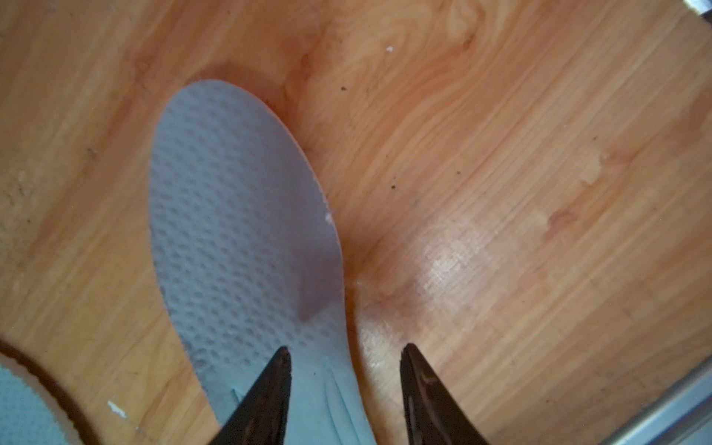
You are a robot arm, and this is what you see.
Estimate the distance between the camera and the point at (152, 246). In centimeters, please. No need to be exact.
11 cm
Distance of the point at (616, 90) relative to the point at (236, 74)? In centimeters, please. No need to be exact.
15 cm
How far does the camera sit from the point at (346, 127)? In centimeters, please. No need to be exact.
11 cm
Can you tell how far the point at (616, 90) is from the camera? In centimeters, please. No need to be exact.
10 cm
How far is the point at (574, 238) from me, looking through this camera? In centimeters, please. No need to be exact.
11 cm
